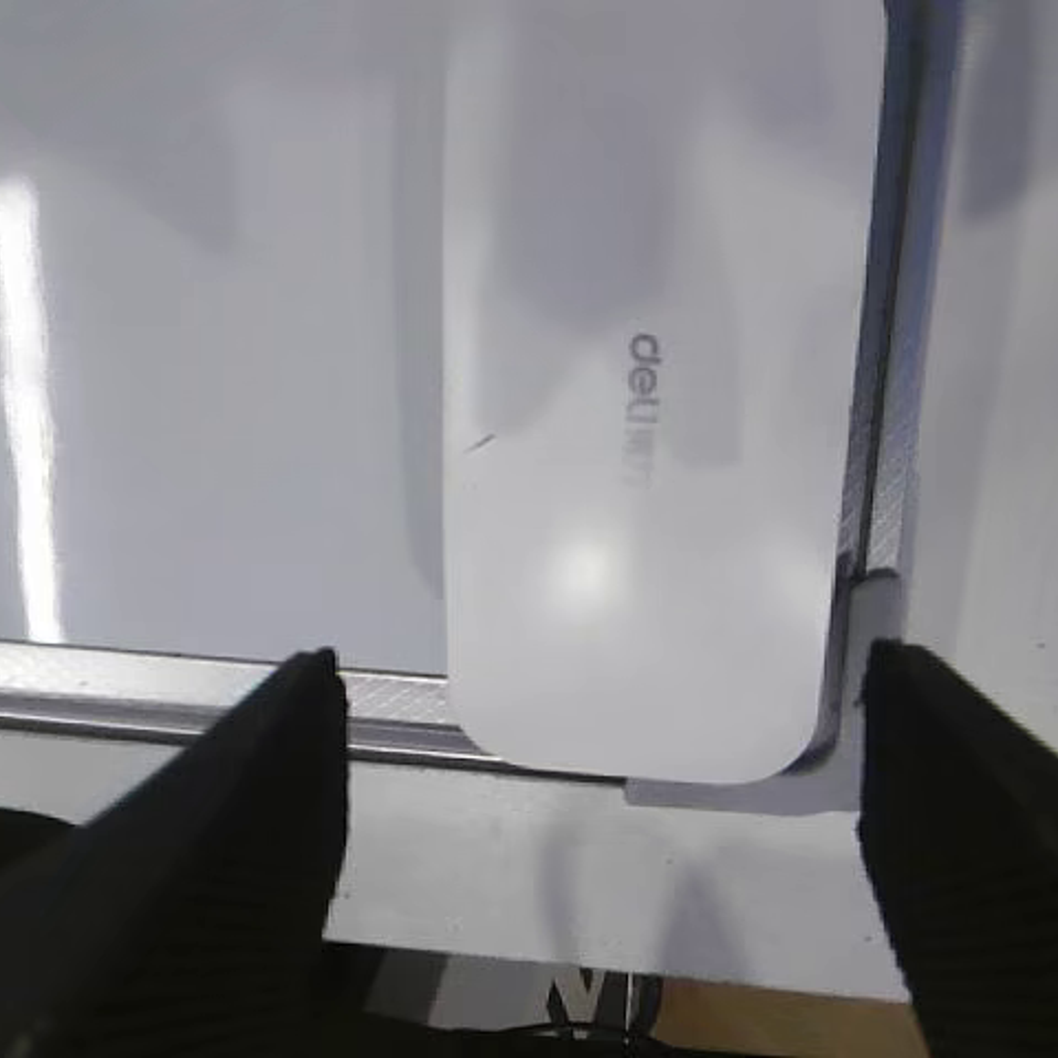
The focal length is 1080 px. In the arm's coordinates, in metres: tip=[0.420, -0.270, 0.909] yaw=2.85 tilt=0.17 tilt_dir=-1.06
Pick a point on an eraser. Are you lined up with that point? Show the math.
Eraser: at (649, 417)
Spot straight below the gripper: (629, 559)
Gap right in the picture ≈ 0.003 m
Gap up in the picture ≈ 0.023 m
Picture right, in the arm's axes = (cos(yaw), sin(yaw)) = (cos(2.85), sin(2.85)) = (-0.958, 0.287)
Picture up, in the arm's axes = (-sin(yaw), cos(yaw)) = (-0.287, -0.958)
Move = gap right × picture right + gap up × picture up = 0.003 × (-0.958, 0.287) + 0.023 × (-0.287, -0.958) = (-0.009, -0.021) m
Goal = tip + move = (0.420, -0.270) + (-0.009, -0.021) = (0.411, -0.291) m
Length of the move = √((-0.009)² + (-0.021)²) = 0.023 m
Lined up (within 0.02 m)? 0.023 ≥ 0.02, so no
